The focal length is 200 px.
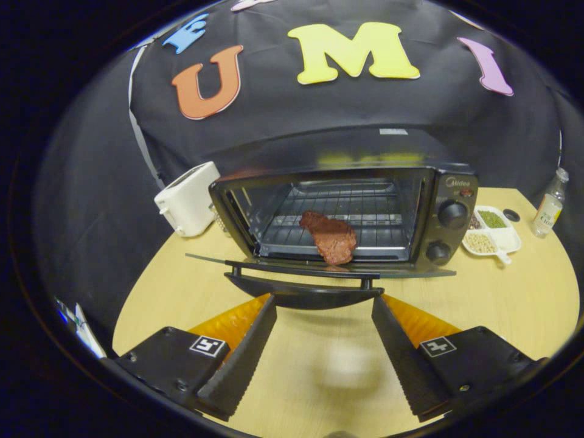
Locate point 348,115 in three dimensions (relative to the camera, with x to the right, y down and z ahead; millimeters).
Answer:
(145, -339, 464)

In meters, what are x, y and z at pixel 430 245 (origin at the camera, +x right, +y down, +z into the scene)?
(0.176, 0.040, 0.205)

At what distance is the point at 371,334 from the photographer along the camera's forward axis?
19.6 centimetres

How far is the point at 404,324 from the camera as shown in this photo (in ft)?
0.277

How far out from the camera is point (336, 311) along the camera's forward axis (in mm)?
244

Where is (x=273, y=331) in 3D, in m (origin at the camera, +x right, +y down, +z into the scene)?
(-0.035, 0.184, 0.236)

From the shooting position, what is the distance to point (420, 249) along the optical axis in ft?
0.704

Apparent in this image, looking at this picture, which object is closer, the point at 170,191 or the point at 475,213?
the point at 475,213

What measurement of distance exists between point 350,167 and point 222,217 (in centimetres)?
20.0

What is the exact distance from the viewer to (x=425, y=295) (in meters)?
0.216

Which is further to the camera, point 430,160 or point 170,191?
point 170,191

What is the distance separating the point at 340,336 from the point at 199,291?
0.927ft

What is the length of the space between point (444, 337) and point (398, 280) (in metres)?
0.227

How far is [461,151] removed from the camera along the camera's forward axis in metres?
0.395

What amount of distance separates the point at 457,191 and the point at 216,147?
0.699 metres

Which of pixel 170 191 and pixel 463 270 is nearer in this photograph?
pixel 463 270

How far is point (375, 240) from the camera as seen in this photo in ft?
0.927

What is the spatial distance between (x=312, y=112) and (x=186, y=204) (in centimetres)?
45.3

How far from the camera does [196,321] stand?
274 millimetres

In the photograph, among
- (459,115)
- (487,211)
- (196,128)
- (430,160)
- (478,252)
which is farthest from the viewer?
(196,128)

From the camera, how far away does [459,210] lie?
150 mm

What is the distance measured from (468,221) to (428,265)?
0.352 feet

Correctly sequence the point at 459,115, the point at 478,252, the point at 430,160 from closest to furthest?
the point at 430,160
the point at 478,252
the point at 459,115
